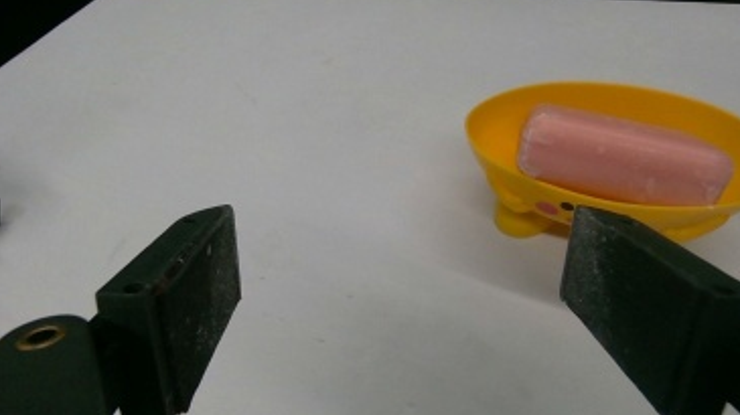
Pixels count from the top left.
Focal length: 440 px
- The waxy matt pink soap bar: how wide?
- Approx. 1.2 in
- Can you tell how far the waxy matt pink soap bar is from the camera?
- Approx. 6.7 in
